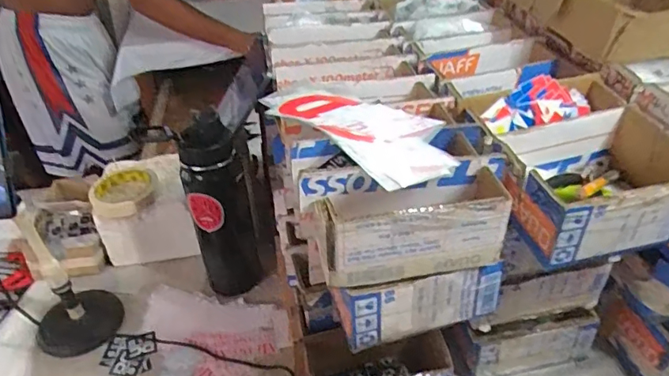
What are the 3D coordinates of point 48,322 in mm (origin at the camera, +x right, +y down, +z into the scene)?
(-392, 185, 716)

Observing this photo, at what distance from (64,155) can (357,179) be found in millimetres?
1433

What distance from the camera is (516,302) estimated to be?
0.574 meters

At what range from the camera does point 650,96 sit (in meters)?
0.524

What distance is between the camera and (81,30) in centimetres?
137.4

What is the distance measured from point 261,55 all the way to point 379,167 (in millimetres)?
386

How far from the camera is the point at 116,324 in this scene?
0.714 meters

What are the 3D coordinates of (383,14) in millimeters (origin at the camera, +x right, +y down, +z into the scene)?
(75, -266, 788)

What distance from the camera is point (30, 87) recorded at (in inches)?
55.44

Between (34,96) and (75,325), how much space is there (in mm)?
962

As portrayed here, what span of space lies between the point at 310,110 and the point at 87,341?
1.499ft

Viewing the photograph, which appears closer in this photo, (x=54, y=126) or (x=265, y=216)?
(x=265, y=216)

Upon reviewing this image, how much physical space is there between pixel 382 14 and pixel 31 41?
3.382 feet

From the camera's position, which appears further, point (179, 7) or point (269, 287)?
point (179, 7)

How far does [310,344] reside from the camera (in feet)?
1.957

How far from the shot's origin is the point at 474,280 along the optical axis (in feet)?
1.529

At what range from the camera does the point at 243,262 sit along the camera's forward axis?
0.758 metres

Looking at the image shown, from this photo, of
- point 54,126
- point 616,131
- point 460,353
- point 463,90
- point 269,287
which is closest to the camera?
point 616,131

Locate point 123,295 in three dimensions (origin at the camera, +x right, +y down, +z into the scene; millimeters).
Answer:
(-316, 161, 781)

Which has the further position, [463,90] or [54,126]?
[54,126]

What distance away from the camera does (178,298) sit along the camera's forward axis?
0.778 meters

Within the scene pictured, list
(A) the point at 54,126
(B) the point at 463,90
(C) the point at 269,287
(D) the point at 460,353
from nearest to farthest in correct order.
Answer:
(B) the point at 463,90, (D) the point at 460,353, (C) the point at 269,287, (A) the point at 54,126

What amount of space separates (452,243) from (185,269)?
21.77 inches
